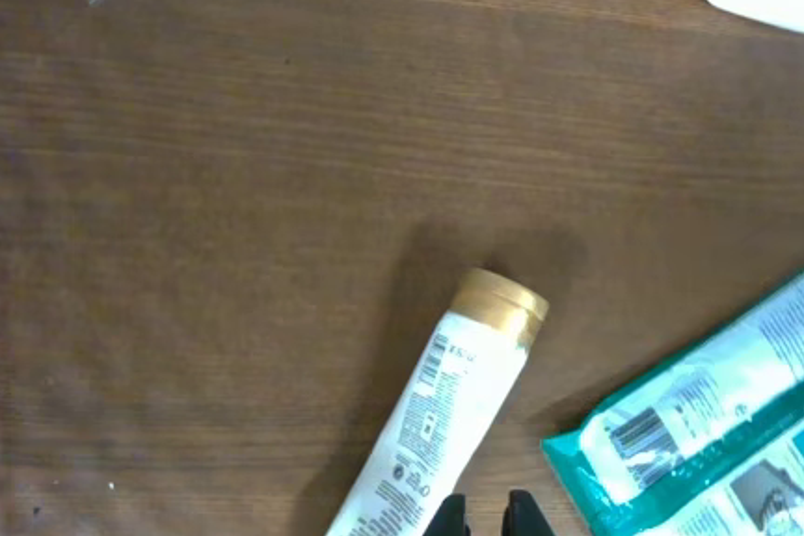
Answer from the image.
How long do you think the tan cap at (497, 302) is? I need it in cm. Around 4.5 cm long.
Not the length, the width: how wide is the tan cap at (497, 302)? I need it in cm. The tan cap at (497, 302): about 2.4 cm.
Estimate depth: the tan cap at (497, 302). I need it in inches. About 11.6 in from the camera.
